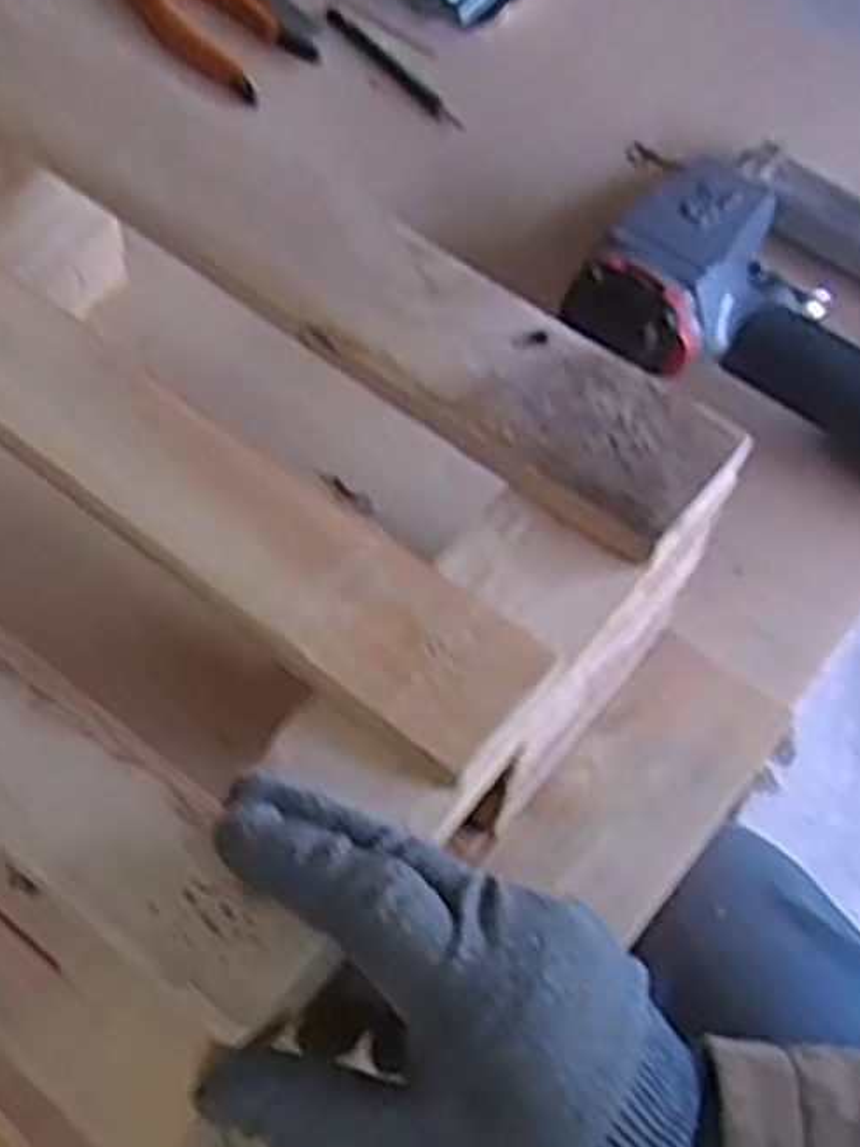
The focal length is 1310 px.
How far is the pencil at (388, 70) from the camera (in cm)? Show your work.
Opposite edges: (325, 10), (459, 127)
Real size across the line of sight ≈ 9.1 cm
Apparent size = √((459 − 325)² + (127 − 10)²) = 178 px
Depth = focal length × real size / apparent size = 1310 × 9.1 / 178 = 67.0 cm
